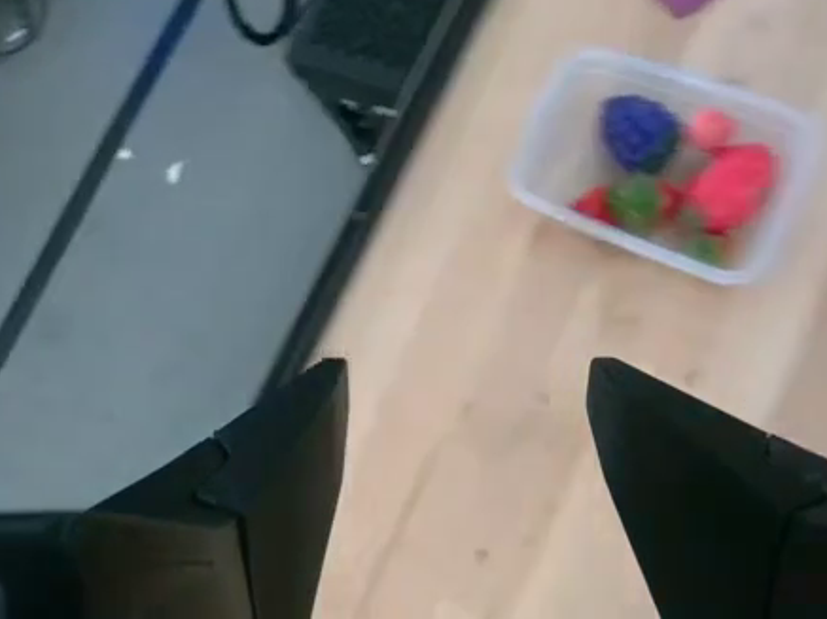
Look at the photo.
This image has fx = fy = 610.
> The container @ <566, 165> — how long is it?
6.8 inches
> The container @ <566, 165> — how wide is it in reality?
4.8 inches
